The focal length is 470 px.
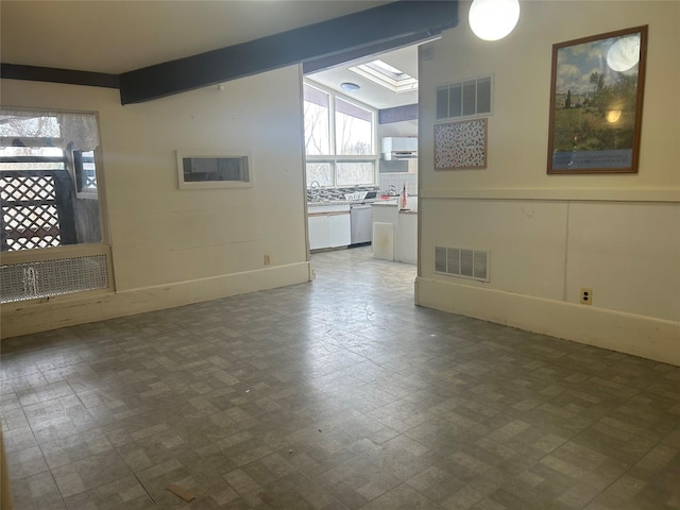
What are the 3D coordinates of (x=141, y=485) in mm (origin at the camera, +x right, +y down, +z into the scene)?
(-902, 1048, 2145)

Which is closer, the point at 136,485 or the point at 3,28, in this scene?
the point at 136,485

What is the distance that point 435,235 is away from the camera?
4762 mm

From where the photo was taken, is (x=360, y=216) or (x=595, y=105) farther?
(x=360, y=216)

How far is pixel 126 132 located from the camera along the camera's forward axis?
467 cm

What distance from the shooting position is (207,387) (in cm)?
311

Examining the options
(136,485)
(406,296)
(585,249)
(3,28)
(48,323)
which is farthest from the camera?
(406,296)

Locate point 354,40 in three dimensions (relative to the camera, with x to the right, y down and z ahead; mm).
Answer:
(96, -1437, 3160)

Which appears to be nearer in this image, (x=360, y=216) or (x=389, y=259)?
(x=389, y=259)

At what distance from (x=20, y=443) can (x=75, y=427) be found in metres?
0.26

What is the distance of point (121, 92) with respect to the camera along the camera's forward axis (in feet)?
15.0

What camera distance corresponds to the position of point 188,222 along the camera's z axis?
16.9 ft

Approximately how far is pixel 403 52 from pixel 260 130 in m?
2.90

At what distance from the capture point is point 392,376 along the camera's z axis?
125 inches

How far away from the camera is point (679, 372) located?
3148 mm

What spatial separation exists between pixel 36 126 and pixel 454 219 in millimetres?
3957

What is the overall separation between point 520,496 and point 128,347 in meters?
3.15

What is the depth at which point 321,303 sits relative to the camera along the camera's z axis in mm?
5086

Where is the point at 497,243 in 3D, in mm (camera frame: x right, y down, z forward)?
(1420, -100, 4238)

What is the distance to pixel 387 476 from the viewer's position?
2.14 meters

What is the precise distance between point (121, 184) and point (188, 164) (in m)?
0.74

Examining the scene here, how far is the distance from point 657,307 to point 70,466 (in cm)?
376

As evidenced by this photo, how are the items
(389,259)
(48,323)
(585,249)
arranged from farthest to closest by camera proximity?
(389,259)
(48,323)
(585,249)
